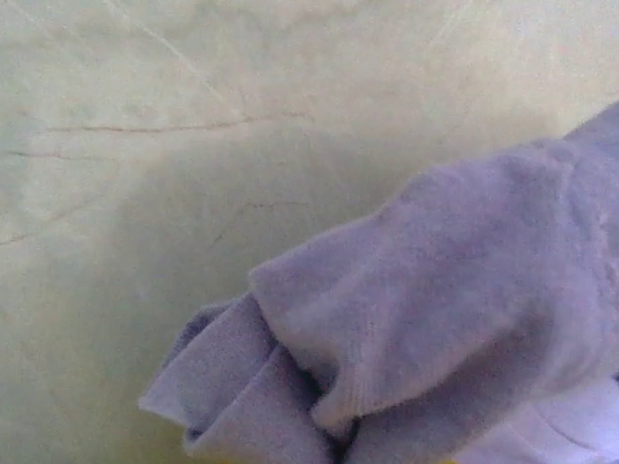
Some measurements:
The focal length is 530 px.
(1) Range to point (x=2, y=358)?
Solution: Estimated at 7.4 centimeters.
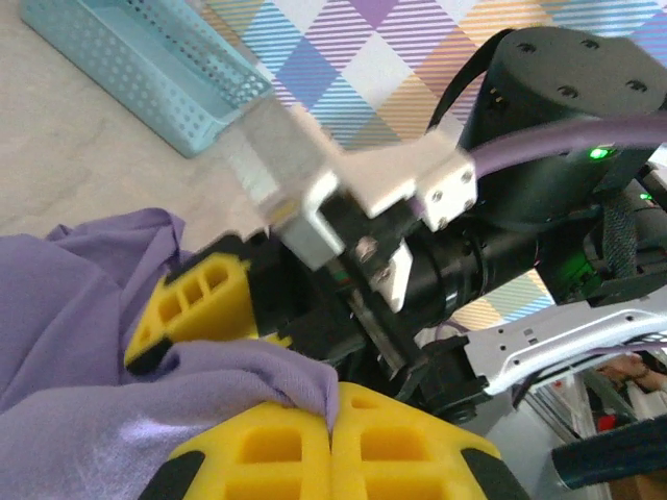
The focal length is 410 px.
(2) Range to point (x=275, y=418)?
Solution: Estimated at 7.4 centimeters.
